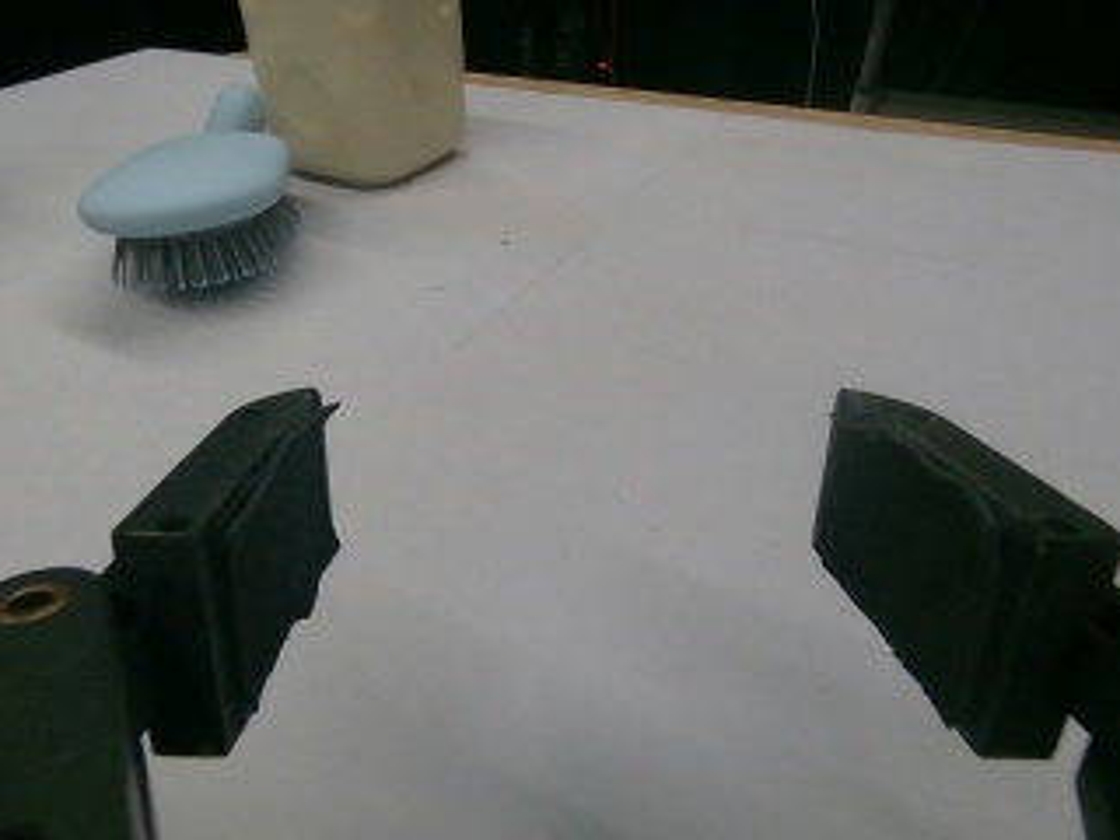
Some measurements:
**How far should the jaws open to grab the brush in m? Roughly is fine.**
0.07 m

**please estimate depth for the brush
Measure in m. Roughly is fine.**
0.25 m

